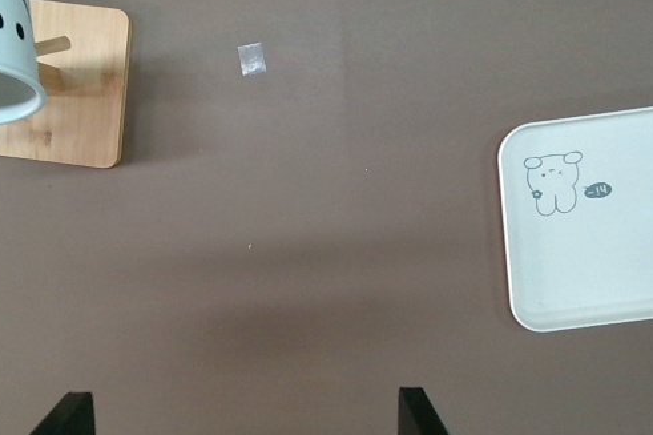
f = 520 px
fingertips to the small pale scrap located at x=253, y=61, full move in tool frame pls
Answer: Left by 20 millimetres / up by 177 millimetres / forward by 378 millimetres.
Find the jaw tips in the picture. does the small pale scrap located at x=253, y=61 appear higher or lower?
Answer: Higher.
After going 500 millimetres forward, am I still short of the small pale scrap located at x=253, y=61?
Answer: No.
